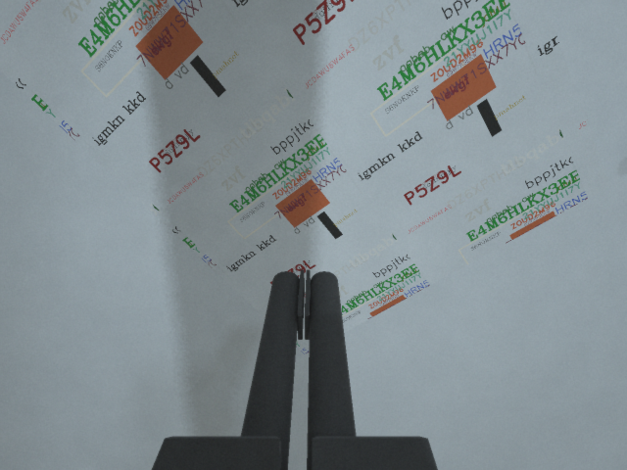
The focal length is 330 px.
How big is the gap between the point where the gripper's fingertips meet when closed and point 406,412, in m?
0.21

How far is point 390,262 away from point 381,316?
1.68 inches

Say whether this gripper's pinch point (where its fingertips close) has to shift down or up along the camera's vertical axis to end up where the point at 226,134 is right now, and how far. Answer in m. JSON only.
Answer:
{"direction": "up", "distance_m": 0.067}

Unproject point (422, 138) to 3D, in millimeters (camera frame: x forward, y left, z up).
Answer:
(165, -55, 49)

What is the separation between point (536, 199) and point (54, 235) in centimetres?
27.6

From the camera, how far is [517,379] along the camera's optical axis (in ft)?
0.81

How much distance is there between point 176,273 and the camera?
0.666 ft

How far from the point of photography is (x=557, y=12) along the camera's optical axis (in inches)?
5.53

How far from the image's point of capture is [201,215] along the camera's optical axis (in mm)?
185

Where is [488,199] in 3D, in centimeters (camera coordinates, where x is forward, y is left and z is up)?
(18.0, -9.7, 2.0)

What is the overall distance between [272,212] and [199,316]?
0.09 meters

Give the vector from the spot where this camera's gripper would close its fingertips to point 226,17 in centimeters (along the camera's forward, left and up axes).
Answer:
(2.8, 3.5, 11.1)

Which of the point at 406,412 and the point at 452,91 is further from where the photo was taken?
the point at 406,412

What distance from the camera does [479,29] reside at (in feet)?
0.47

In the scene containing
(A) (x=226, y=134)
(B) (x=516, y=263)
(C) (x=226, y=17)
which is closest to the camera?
(C) (x=226, y=17)

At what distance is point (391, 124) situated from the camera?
0.16 metres

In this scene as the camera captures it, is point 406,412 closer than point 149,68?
No

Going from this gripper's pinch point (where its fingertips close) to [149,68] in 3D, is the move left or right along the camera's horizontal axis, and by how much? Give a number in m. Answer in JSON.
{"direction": "left", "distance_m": 0.073}

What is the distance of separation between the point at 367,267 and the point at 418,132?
83 mm

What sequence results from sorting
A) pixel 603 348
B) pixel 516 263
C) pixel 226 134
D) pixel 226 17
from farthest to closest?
1. pixel 603 348
2. pixel 516 263
3. pixel 226 134
4. pixel 226 17

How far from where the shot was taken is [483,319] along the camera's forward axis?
220 mm

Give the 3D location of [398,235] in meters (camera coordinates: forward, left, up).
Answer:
(0.190, -0.050, 0.000)

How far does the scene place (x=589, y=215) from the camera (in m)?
0.18

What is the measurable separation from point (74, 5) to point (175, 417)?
0.922 feet

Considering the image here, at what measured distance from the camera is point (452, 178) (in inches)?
6.86

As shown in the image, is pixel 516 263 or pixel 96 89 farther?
pixel 516 263

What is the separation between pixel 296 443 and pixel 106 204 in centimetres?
24.6
